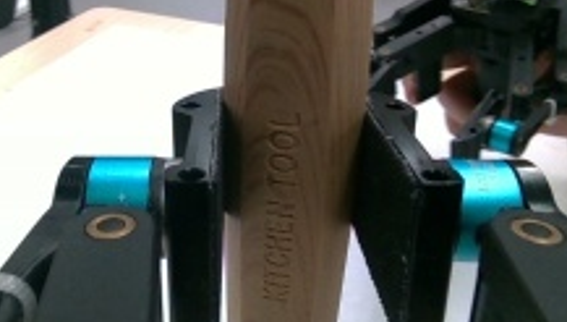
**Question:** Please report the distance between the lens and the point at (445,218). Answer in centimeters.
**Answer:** 8.0

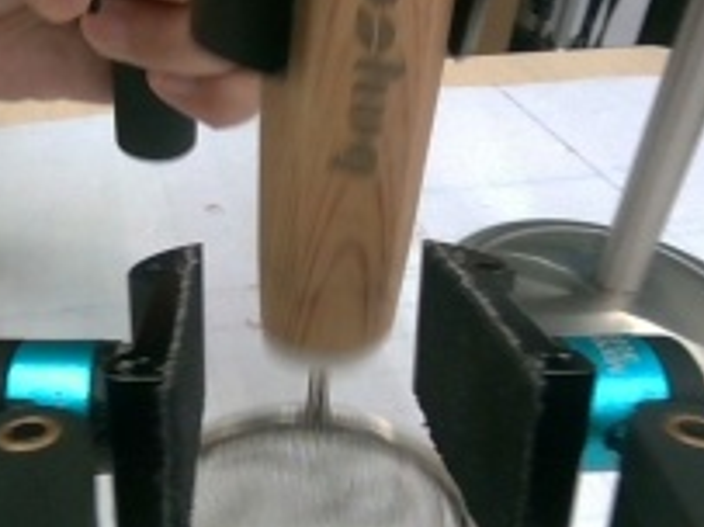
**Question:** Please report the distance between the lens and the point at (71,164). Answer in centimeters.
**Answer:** 42.5

